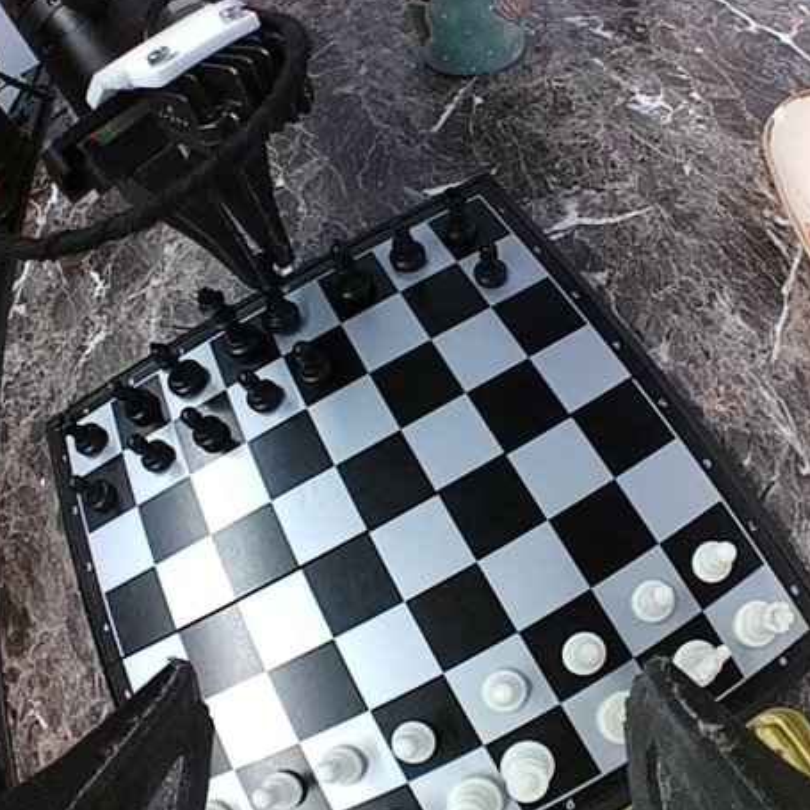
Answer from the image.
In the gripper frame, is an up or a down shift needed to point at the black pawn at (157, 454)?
Down.
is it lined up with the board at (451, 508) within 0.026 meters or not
No.
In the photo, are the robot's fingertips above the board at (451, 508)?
No.
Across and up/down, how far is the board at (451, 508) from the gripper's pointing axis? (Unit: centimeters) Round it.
Right by 1 centimeter, down by 6 centimeters.
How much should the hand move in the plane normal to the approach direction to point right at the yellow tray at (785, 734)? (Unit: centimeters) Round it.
Right by 14 centimeters, down by 11 centimeters.
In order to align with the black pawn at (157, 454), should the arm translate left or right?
Left.
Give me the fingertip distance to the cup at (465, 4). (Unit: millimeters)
About 372 millimeters.
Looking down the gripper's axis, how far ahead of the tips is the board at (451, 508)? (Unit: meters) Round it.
About 0.13 meters.
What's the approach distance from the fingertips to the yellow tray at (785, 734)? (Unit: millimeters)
About 45 millimeters.
